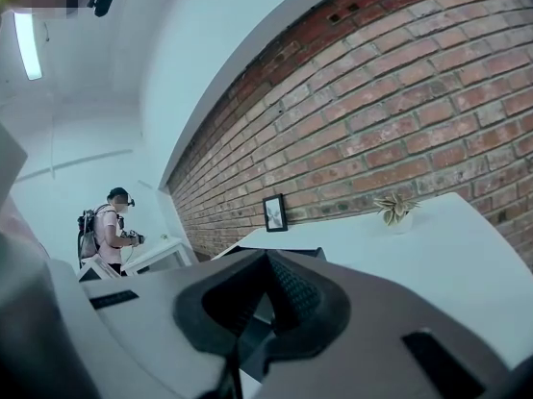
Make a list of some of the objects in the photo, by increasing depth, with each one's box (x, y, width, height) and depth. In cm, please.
potted plant: [374, 192, 45, 42]; 22.8 cm
black picture frame: [263, 194, 25, 39]; 63.3 cm
white table: [121, 238, 70, 38]; 96.6 cm

